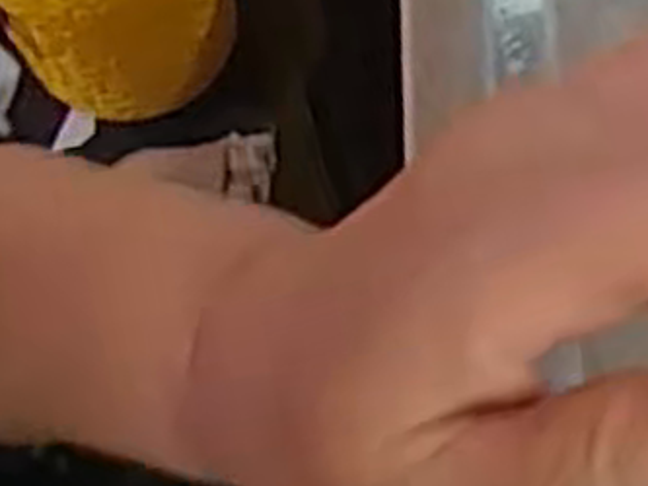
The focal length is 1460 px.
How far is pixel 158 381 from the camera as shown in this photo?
27.5 centimetres

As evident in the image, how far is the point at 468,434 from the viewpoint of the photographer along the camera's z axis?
22.3 cm

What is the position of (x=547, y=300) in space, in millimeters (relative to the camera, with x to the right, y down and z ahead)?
(32, 8, 207)

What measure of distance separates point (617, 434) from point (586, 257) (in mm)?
28

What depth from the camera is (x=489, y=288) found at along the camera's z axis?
0.687 ft

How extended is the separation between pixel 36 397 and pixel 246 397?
0.185 feet

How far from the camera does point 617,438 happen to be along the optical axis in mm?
209

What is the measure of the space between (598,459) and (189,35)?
38.5cm

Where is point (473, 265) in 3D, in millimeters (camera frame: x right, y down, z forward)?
(22, 3, 211)

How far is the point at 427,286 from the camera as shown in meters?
0.215

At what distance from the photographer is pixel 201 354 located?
0.269m

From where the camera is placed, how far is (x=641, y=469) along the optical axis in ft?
0.682

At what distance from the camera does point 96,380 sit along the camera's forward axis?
28.6cm

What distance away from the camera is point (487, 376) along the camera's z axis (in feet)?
0.714

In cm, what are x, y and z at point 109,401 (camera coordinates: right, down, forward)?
(-4.0, 3.0, 28.4)
